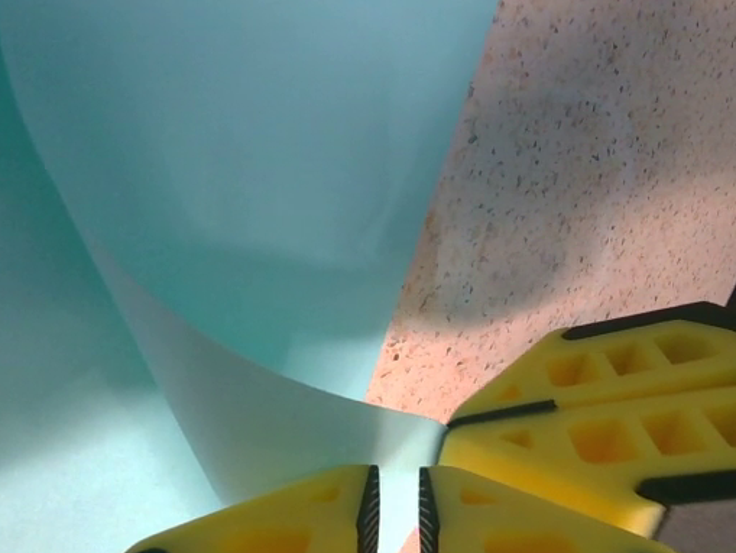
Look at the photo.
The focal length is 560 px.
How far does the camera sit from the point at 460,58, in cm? 12.7 cm from the camera.
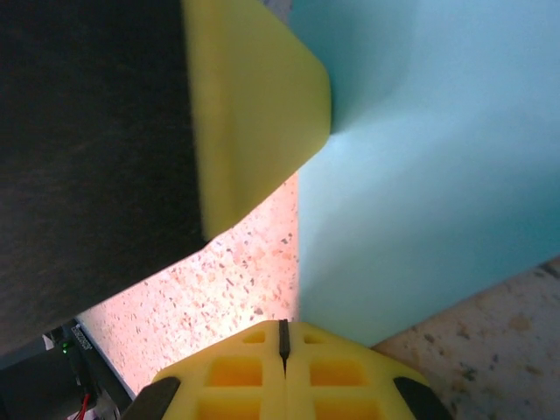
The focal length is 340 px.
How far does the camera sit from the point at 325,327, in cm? 8.9 cm from the camera.
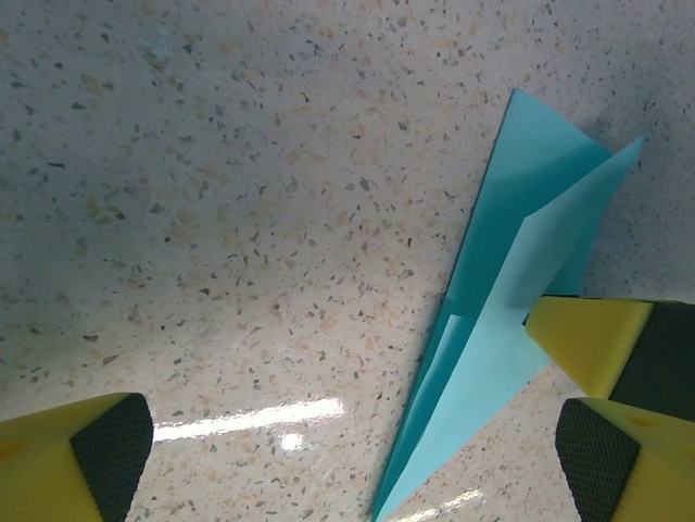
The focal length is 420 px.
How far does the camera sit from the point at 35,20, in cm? 9.6 cm from the camera.
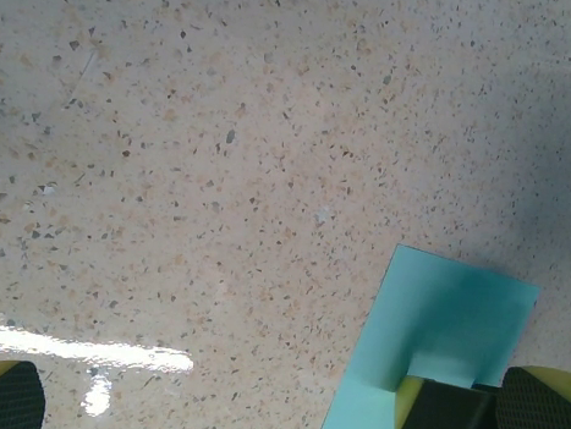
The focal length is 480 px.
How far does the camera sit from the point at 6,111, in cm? 13.8 cm from the camera.
